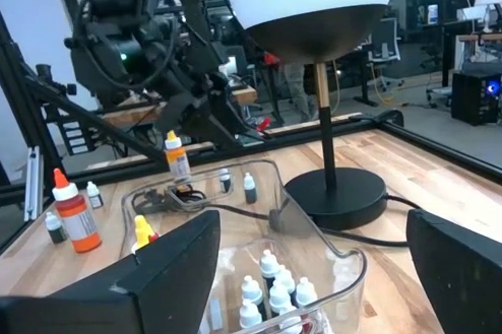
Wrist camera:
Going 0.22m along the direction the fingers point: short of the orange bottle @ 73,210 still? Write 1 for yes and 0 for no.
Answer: 1
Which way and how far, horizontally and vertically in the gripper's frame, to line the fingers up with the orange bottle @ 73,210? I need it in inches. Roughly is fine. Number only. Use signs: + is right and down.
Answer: (-12, 6)
